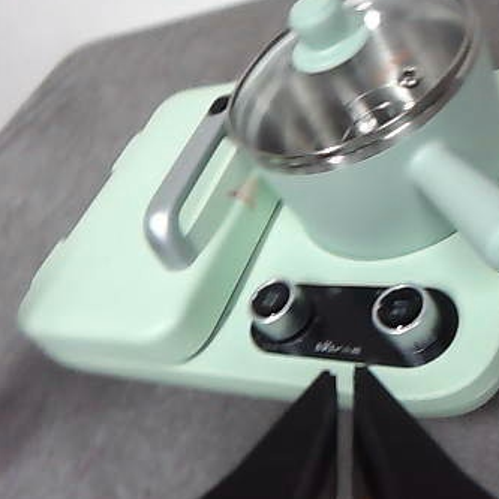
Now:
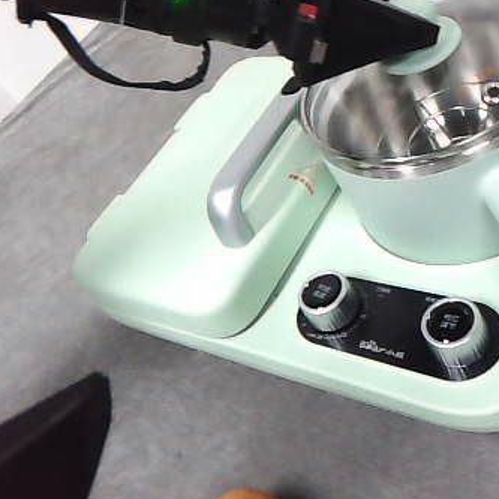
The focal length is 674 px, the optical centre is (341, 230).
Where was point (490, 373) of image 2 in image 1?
[447, 353]
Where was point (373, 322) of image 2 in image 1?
[326, 323]
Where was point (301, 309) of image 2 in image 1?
[254, 322]
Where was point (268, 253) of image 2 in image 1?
[214, 272]
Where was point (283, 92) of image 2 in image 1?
[212, 111]
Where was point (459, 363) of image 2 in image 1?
[415, 348]
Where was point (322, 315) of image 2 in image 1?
[274, 323]
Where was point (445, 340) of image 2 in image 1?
[398, 326]
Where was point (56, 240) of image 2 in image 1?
[6, 301]
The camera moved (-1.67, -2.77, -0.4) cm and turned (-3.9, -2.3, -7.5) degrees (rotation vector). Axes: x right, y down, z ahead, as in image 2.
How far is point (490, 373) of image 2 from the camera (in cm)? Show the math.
In image 1: (447, 353)
Lens distortion: small
Corrected for the turn = (447, 353) rotated by (3.9, 2.3, 7.5) degrees = (460, 321)
Parallax in y = 321 - 373 = -52 px
Pixels from centre = 321 - 230 = 91 px
Depth = (focal length * move down - pixels from centre * move ahead) / parallax = (674 * (-2.77) - 91 * (-0.4)) / (-52) = (-1866.98 - (-36.4)) / (-52) = -1830.58 / (-52) = 35.2 cm
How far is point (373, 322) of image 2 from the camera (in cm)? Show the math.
In image 1: (326, 323)
Lens distortion: small
Corrected for the turn = (326, 323) rotated by (3.9, 2.3, 7.5) degrees = (344, 276)
Parallax in y = 276 - 322 = -46 px
Pixels from centre = 276 - 230 = 46 px
Depth = (focal length * move down - pixels from centre * move ahead) / parallax = (674 * (-2.77) - 46 * (-0.4)) / (-46) = (-1866.98 - (-18.4)) / (-46) = -1848.58 / (-46) = 40.2 cm
